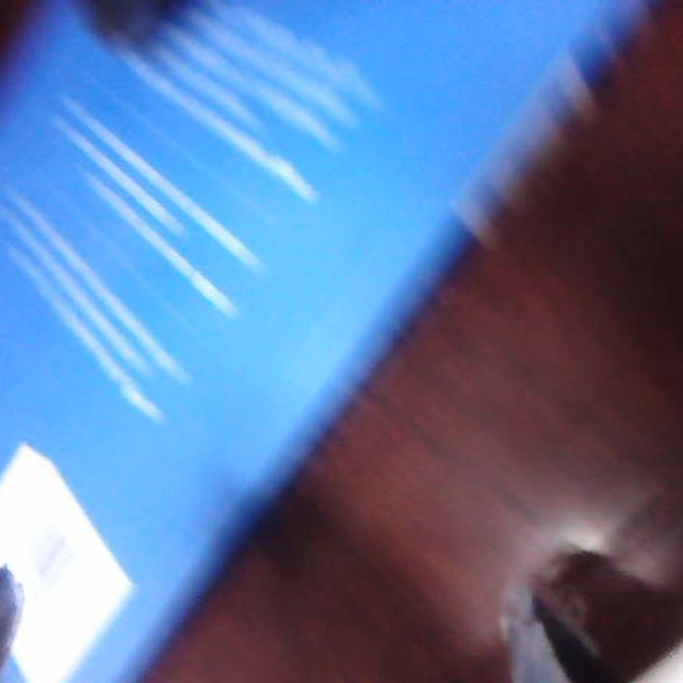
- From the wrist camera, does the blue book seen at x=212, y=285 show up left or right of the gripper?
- left
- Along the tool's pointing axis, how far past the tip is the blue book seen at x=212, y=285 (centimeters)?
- 9.0 centimeters
